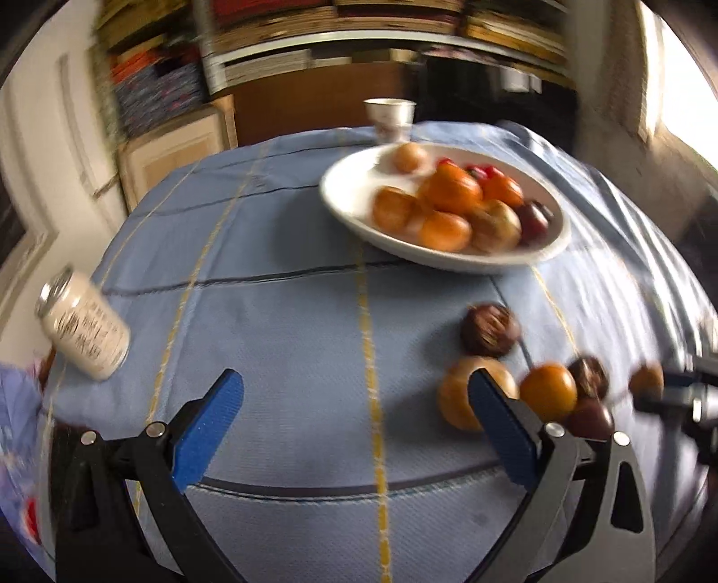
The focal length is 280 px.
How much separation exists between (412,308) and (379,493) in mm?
126

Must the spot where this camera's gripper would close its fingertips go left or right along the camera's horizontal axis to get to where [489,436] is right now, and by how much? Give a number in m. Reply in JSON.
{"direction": "right", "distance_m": 0.051}

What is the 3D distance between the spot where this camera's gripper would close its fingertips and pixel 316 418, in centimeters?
4.5

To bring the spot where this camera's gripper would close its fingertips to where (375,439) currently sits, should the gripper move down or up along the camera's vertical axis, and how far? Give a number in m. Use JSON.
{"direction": "down", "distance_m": 0.044}

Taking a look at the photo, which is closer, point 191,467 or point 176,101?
point 191,467

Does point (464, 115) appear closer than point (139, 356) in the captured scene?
No

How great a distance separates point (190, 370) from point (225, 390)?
0.104 m

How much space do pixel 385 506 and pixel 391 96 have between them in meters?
1.350

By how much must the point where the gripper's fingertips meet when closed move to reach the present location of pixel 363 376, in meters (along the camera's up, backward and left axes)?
(-0.014, -0.032, -0.005)

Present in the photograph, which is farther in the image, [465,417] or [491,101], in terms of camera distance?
[491,101]

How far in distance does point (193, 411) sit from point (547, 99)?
1692 millimetres

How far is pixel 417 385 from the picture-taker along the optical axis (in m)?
0.156

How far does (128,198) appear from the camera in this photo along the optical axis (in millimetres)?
1022

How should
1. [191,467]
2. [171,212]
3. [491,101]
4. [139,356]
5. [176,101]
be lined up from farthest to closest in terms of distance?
[491,101], [176,101], [171,212], [139,356], [191,467]

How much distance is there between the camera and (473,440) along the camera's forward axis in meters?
0.129

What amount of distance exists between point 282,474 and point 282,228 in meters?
0.226

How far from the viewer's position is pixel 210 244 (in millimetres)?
268

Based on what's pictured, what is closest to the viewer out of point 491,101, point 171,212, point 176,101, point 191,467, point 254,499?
point 191,467

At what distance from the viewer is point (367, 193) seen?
29.2 centimetres

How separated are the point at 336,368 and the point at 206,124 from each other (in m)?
1.283

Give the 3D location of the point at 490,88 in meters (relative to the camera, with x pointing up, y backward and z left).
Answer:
(1.955, -1.814, -1.272)

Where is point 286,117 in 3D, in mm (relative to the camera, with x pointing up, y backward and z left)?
(797, -1020, 308)

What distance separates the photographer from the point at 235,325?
19.4cm

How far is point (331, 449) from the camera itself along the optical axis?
0.438 ft

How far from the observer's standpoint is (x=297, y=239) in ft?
0.848

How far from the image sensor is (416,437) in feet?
0.442

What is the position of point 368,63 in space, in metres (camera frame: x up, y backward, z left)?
(1.016, -0.890, -0.058)
